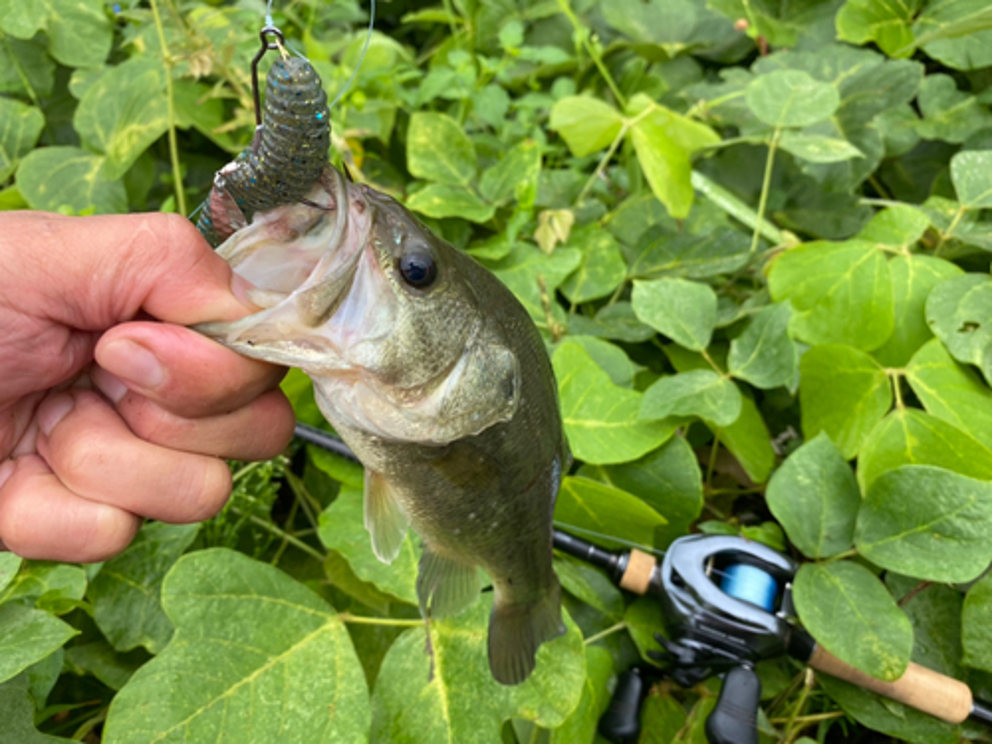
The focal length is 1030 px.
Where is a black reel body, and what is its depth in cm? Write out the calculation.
Pixel: (723, 606)
Edge pixels: (679, 683), (758, 544)
Size in the image = √((758 − 679)² + (683 − 544)²) = 160 px
True size ≈ 7.8 cm
Distance = focal length × true size ÷ size in the image = 1030 × 7.8 ÷ 160 = 50.2 cm
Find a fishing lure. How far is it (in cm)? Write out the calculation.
Pixel: (272, 147)
Edge pixels: (215, 247), (310, 64)
Size in the image = √((310 − 215)² + (247 − 64)²) = 206 px
True size ≈ 6.3 cm
Distance = focal length × true size ÷ size in the image = 1030 × 6.3 ÷ 206 = 31.5 cm
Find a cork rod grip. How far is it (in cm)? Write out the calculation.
Pixel: (905, 687)
Edge pixels: (810, 659), (971, 705)
Size in the image = √((971 − 810)² + (705 − 659)²) = 167 px
True size ≈ 8.2 cm
Distance = focal length × true size ÷ size in the image = 1030 × 8.2 ÷ 167 = 50.6 cm
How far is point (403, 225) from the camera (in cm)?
36.2
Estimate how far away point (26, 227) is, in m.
0.371
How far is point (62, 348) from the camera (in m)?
0.407
